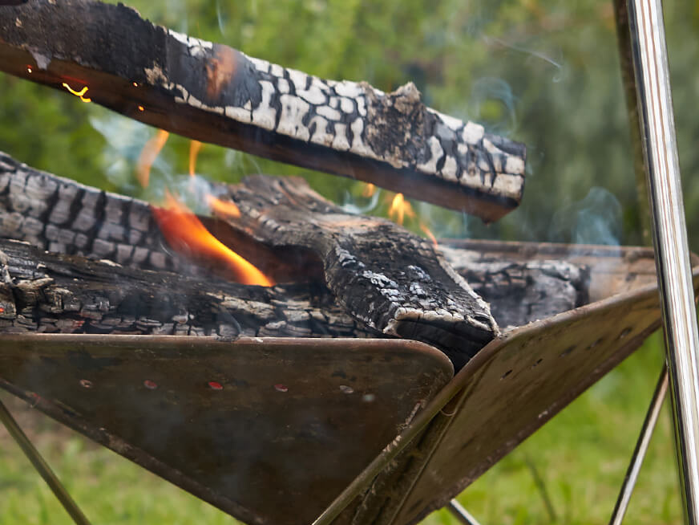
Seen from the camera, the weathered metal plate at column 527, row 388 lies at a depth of 856 mm.
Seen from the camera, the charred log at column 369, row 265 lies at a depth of 832 mm.
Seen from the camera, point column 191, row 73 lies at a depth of 860 mm.
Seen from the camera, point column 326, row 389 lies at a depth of 762 mm.
